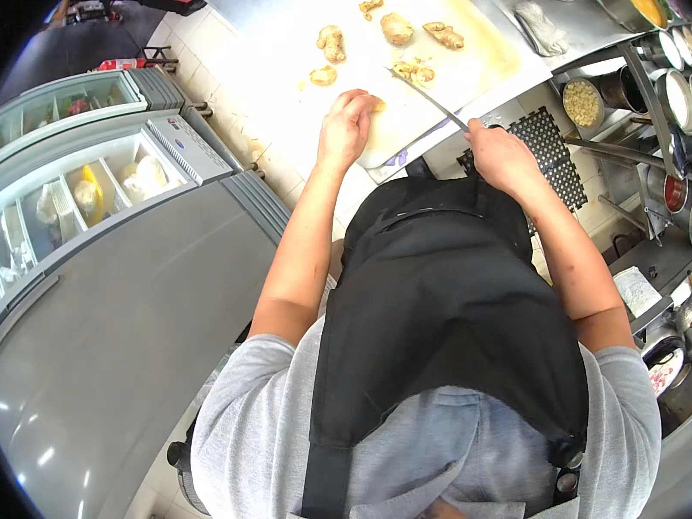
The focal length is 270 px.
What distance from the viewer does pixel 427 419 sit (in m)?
0.161

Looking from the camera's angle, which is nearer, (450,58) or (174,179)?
(450,58)

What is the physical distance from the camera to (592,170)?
0.913 metres

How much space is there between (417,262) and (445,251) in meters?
0.036

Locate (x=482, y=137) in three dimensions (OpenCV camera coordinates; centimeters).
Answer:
(18.0, -16.8, 29.8)

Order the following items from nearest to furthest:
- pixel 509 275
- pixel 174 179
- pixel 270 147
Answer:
pixel 509 275 < pixel 174 179 < pixel 270 147

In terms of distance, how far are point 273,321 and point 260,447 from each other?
0.206 meters

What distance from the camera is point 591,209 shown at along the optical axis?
0.989 m

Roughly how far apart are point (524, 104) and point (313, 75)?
3.753ft

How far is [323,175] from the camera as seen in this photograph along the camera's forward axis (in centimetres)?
40.3

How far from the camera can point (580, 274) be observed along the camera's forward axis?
0.245 m

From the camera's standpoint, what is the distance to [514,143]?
10.98 inches

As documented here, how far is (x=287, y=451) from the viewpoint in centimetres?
15.0

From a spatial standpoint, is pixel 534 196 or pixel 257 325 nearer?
pixel 534 196

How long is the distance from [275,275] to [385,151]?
29.1cm

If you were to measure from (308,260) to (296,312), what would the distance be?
3.16 inches

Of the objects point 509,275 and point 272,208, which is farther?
point 272,208

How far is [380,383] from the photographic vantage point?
0.183 metres

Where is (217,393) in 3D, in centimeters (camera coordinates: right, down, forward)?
(-13.0, 13.0, 21.8)

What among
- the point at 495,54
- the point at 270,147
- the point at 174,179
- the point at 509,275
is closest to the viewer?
the point at 509,275

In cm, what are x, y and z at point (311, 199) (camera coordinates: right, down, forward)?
(-5.4, -9.4, 40.9)

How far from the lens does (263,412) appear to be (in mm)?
182

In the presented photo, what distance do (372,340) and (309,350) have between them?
0.059 m
